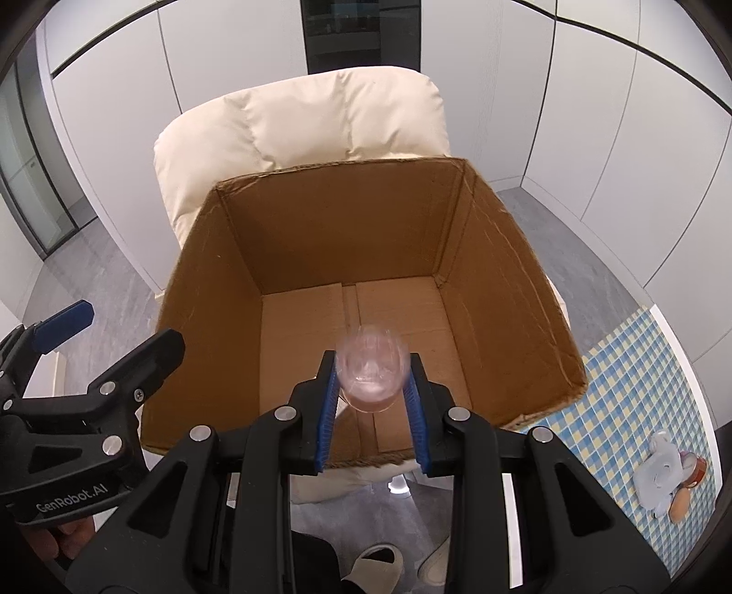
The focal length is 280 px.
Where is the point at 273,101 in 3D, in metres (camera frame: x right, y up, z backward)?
(-0.152, 0.298, -0.362)

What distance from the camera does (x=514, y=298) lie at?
236 mm

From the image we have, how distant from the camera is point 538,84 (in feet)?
2.83

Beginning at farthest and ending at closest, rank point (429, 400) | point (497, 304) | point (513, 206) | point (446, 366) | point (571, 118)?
1. point (513, 206)
2. point (571, 118)
3. point (446, 366)
4. point (497, 304)
5. point (429, 400)

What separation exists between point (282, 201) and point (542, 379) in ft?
1.03

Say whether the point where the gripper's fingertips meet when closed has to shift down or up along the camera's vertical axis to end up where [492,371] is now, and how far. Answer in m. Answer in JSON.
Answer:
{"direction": "down", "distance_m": 0.058}

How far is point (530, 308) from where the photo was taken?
0.21 meters

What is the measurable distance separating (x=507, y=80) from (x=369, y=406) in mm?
1279

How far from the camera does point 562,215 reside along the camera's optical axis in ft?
3.81

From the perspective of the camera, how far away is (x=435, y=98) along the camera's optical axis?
1.293 ft

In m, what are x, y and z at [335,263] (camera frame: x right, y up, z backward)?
(-0.045, 0.033, -0.394)

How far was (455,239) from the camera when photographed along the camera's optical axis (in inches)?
14.00

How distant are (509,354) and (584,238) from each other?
127.4 centimetres

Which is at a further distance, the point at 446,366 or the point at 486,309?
the point at 446,366

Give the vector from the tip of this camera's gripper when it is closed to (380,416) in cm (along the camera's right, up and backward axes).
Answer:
(1.5, -12.2, -19.0)

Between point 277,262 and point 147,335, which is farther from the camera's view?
point 147,335

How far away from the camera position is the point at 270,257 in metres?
0.36

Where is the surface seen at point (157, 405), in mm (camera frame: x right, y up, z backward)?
(-141, -79, -137)

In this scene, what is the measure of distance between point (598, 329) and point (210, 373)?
1182 mm

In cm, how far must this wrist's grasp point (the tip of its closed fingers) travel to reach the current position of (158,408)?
15.0

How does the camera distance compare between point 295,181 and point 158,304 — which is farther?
point 158,304

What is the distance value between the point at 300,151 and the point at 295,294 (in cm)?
23.4

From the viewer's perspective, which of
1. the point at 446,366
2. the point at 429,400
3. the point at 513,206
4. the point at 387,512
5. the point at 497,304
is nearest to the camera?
the point at 429,400

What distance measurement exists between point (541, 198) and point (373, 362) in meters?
1.55

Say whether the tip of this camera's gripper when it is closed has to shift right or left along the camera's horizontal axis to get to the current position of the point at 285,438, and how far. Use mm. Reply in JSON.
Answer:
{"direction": "left", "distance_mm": 23}

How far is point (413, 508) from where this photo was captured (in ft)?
1.75

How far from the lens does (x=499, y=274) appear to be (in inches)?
10.31
